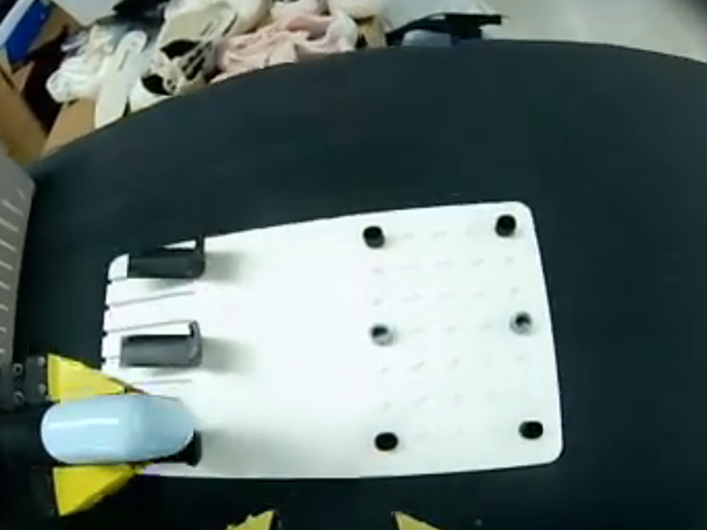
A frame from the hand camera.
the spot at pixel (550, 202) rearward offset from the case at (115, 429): 16 centimetres
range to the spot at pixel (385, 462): 22 centimetres
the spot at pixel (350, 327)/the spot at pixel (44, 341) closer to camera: the spot at pixel (350, 327)
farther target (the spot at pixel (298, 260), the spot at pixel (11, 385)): the spot at pixel (298, 260)
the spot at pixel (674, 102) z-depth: 29 centimetres
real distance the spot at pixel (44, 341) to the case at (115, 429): 26 centimetres
